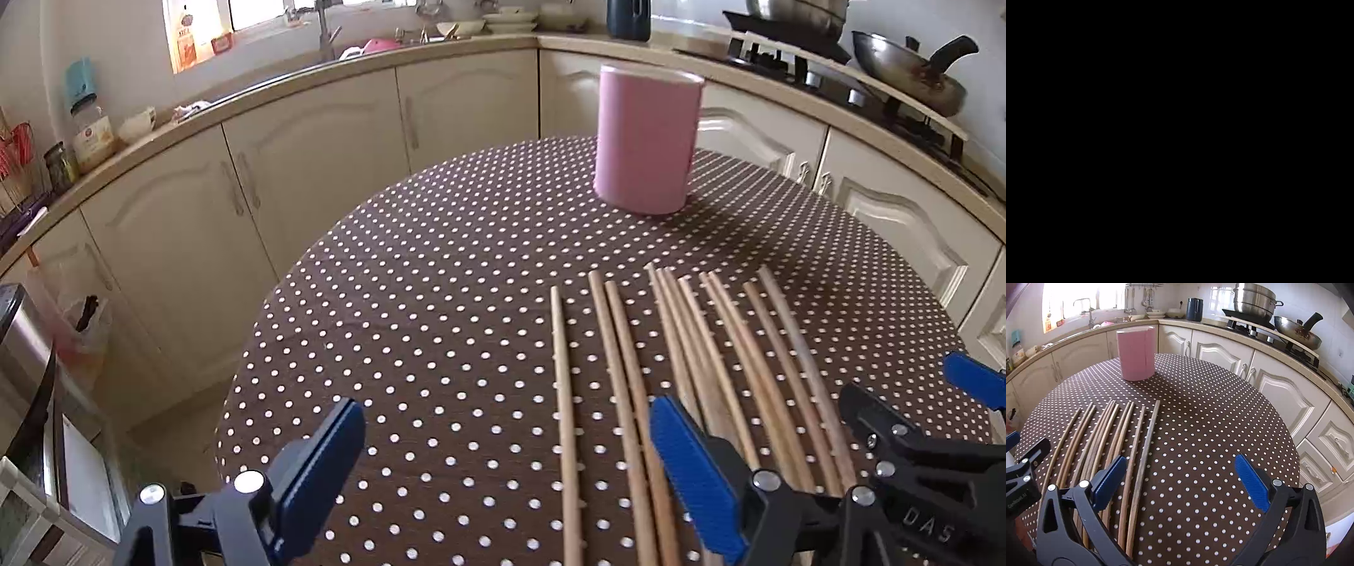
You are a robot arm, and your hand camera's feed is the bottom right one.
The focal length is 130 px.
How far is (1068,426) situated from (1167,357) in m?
0.333

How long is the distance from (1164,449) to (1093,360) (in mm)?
975

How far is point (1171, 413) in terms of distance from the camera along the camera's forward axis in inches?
8.27

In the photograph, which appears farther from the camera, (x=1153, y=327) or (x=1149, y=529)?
(x=1153, y=327)

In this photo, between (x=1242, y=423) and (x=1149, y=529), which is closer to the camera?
(x=1149, y=529)

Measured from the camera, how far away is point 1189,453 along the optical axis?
160 millimetres

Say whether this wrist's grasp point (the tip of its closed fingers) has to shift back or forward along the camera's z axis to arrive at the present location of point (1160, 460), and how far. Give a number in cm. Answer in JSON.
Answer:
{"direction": "forward", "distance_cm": 2.2}

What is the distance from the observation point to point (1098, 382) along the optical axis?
27.0cm

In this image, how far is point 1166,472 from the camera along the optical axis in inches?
5.51

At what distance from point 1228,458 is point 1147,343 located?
247mm

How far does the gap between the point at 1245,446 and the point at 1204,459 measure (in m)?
0.066

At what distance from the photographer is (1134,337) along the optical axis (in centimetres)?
21.1

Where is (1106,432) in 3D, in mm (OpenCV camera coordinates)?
(-105, 22, 165)

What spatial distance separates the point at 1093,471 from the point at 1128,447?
56 mm

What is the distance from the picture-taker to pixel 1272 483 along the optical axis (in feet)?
0.200

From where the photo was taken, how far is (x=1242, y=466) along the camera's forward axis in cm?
9.5

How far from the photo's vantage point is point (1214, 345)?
25.48 inches

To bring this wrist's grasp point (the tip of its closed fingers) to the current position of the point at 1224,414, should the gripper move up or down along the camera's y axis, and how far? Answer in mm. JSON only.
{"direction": "up", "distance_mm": 40}

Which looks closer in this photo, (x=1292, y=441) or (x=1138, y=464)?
(x=1138, y=464)

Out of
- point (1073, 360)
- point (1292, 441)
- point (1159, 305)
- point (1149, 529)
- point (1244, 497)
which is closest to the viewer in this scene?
point (1149, 529)

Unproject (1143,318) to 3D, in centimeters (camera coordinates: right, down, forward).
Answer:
(-38.6, -101.4, 108.0)

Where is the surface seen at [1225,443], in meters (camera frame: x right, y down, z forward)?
(0.061, 0.037, 0.173)

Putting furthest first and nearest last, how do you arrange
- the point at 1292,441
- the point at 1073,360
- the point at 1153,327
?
the point at 1073,360 → the point at 1153,327 → the point at 1292,441

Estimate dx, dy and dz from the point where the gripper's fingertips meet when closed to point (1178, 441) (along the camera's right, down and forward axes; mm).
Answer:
(-5, -4, 42)

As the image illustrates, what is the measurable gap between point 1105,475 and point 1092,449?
0.309ft

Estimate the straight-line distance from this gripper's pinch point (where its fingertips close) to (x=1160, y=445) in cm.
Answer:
4.6

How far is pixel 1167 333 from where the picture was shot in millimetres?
894
